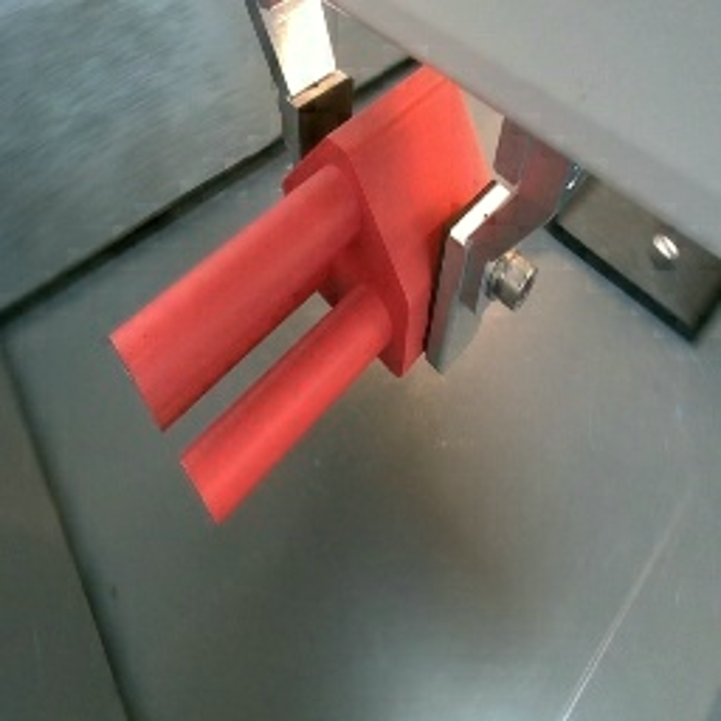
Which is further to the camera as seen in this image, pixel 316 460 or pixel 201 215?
pixel 201 215

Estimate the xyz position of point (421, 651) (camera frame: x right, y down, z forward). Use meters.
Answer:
(0.023, 0.073, 0.148)

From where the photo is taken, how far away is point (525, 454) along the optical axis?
18.1 centimetres

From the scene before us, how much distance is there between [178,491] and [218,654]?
0.051 metres

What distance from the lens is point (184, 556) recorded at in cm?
16.4

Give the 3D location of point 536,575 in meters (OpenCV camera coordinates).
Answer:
(0.067, 0.058, 0.159)

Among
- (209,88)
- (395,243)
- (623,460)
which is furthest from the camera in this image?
(209,88)

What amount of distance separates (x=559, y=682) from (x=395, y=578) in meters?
0.058

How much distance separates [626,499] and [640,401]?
40mm

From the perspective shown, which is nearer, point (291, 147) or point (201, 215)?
point (291, 147)

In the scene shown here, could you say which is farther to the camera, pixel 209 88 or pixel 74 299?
pixel 209 88

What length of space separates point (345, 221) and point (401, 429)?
3.71 inches

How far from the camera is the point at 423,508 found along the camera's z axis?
0.562ft

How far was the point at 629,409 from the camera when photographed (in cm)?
19.0

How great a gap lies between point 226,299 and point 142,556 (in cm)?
10.7

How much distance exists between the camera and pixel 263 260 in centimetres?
10.0

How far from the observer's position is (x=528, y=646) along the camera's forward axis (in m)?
0.148

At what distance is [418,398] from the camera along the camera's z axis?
194 mm

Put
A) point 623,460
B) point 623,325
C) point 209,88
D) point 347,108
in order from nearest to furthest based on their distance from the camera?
point 347,108 < point 623,460 < point 623,325 < point 209,88

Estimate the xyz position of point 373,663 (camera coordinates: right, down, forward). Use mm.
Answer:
(7, 75, 147)

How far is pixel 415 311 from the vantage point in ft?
0.376

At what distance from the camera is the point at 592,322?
8.38 inches

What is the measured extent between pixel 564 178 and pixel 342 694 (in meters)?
0.130
